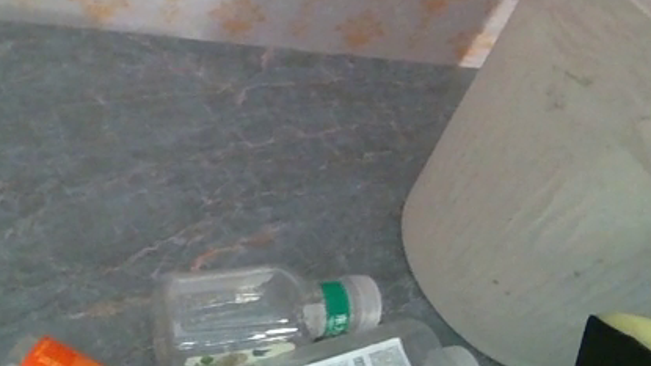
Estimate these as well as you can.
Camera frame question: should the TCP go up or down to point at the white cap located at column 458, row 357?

down

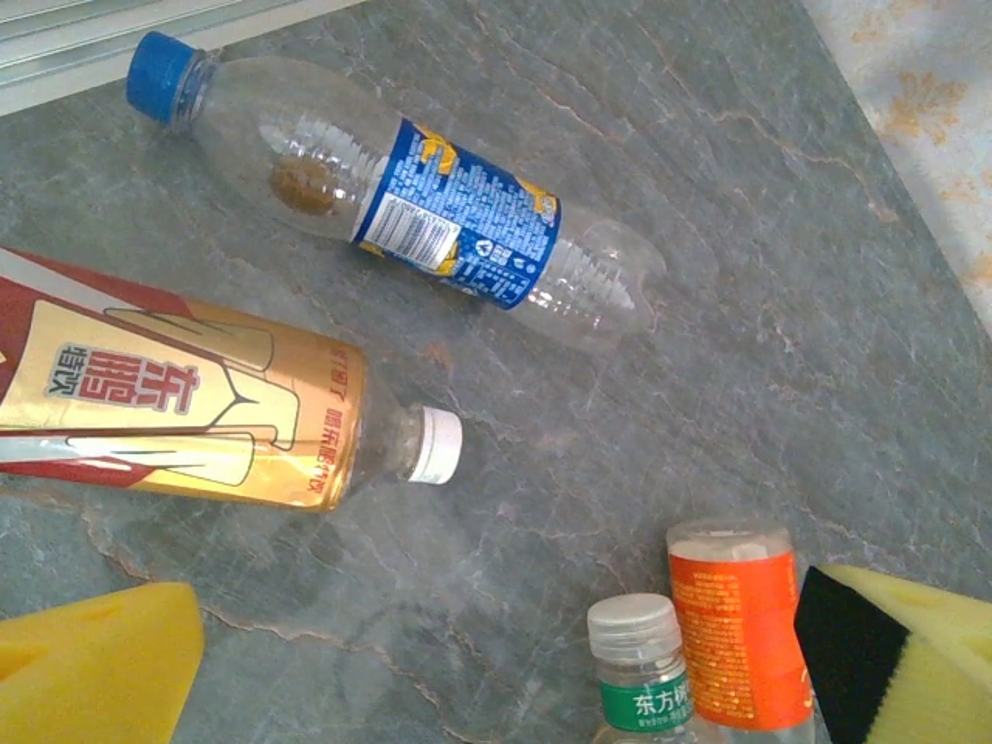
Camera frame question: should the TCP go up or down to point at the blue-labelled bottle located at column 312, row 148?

up

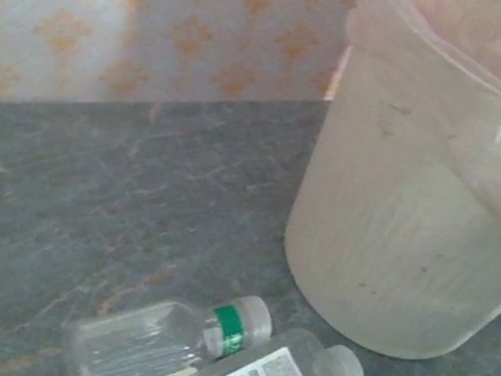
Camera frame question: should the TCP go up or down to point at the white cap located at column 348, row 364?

down

